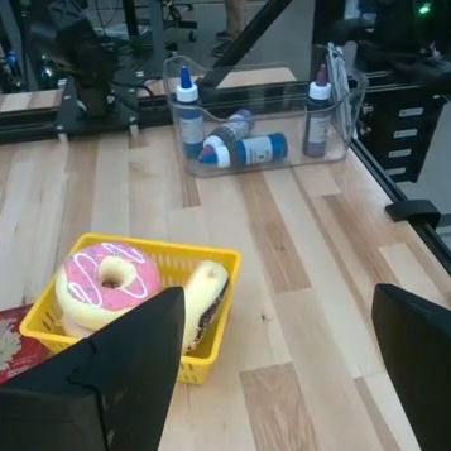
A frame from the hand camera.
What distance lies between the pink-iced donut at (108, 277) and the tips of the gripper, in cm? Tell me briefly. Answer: That's about 26.6 cm.
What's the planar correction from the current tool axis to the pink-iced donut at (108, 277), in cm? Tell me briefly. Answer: It's 12.7 cm to the left and 9.8 cm down.
